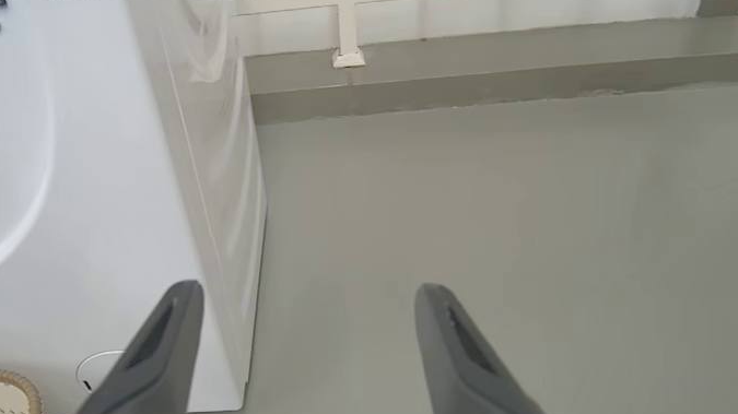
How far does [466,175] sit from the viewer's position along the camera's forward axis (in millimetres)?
892

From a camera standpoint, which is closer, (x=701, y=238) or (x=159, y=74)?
(x=159, y=74)

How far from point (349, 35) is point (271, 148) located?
28.3 centimetres

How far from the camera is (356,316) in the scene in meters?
0.660

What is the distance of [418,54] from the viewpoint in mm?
1126

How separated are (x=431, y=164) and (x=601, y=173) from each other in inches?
9.99

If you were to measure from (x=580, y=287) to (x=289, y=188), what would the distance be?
445 mm

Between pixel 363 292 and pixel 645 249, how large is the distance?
1.193 ft

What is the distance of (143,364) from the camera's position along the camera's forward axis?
0.242 feet

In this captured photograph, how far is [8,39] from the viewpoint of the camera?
1.031 ft

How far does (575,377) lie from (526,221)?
0.258m

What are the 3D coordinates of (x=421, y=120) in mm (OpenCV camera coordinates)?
(96, -163, 1047)

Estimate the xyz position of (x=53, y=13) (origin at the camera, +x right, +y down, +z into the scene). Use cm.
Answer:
(-18.4, -11.4, 29.4)

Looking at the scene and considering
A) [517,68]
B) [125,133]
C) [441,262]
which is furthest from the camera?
[517,68]

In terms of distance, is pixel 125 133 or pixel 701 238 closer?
pixel 125 133

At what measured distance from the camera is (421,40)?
1179 mm

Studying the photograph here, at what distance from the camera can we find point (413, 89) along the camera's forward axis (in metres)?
1.054

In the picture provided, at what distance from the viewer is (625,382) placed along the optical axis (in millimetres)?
581

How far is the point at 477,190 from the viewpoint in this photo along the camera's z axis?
0.856 metres

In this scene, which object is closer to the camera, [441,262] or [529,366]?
[529,366]

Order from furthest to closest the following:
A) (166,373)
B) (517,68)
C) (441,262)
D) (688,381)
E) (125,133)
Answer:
(517,68)
(441,262)
(688,381)
(125,133)
(166,373)

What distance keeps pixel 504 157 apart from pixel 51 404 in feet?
2.410

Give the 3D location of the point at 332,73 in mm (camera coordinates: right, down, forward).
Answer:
(-72, -264, 1076)
